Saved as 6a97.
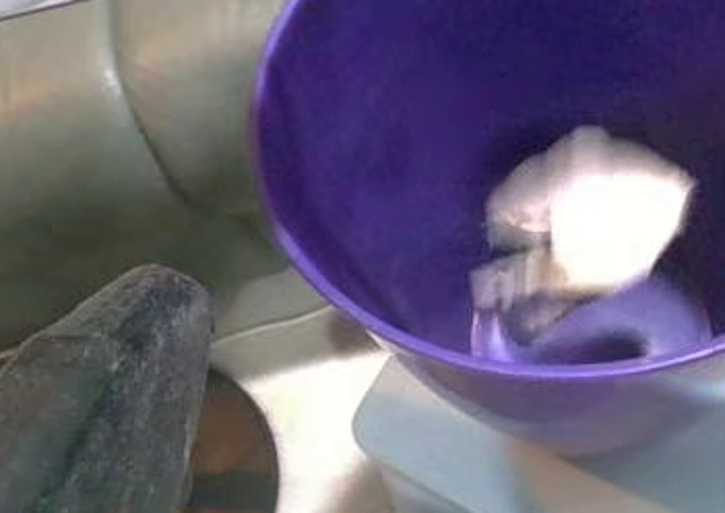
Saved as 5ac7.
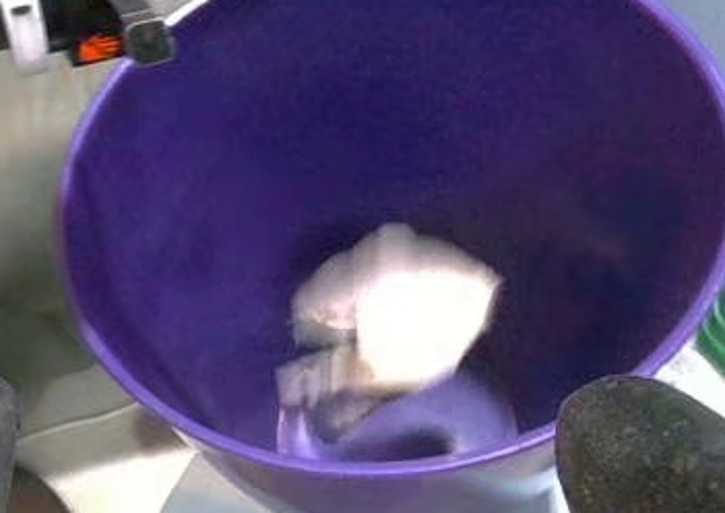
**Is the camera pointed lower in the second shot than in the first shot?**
no

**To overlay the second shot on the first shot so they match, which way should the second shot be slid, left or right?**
right

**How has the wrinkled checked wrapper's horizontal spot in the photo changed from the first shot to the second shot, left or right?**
left

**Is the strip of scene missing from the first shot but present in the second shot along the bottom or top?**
top

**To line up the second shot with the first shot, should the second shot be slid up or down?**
up

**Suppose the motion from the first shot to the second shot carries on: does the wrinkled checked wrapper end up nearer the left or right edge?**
left

